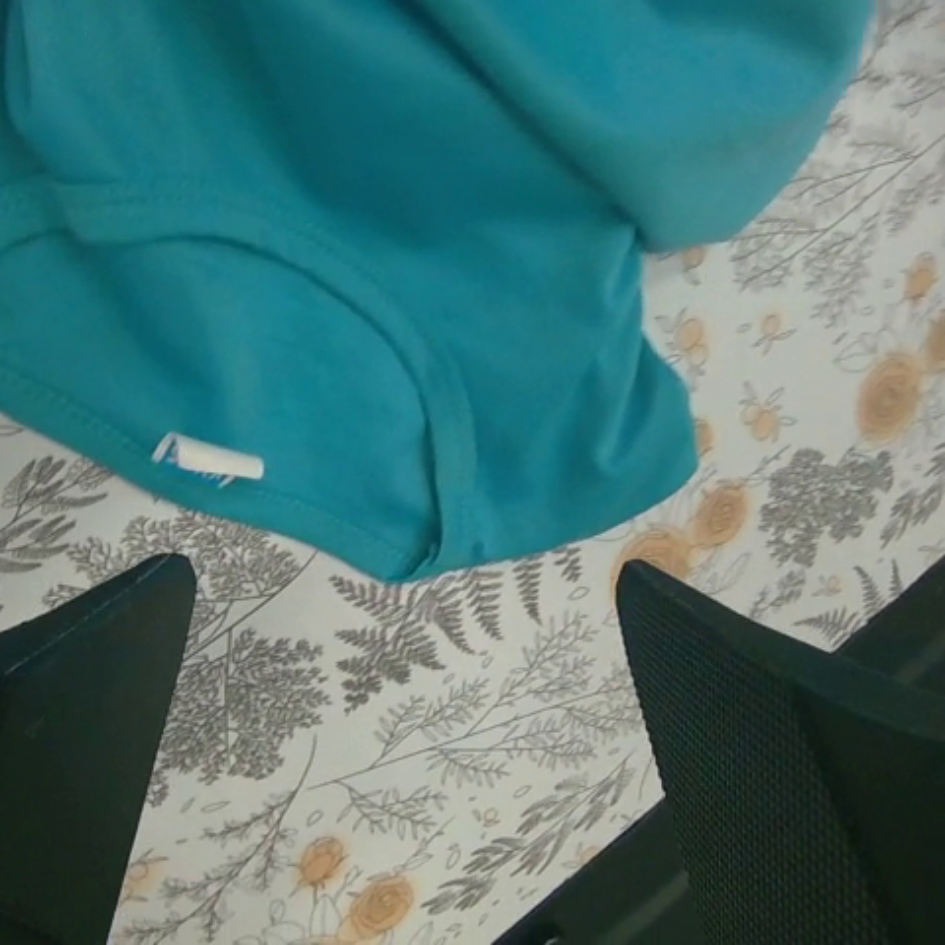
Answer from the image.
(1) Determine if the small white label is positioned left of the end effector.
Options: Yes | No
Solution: Yes
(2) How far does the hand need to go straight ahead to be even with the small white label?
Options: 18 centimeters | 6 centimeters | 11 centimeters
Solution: 6 centimeters
